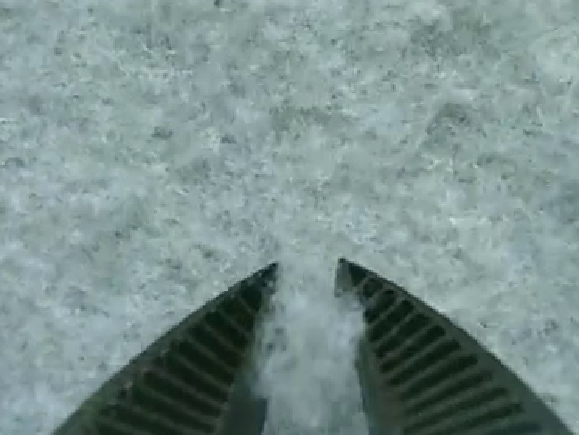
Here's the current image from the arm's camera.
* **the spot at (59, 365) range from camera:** 13.9 centimeters
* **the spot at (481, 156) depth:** 13.3 centimeters
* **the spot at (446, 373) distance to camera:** 10.0 centimeters
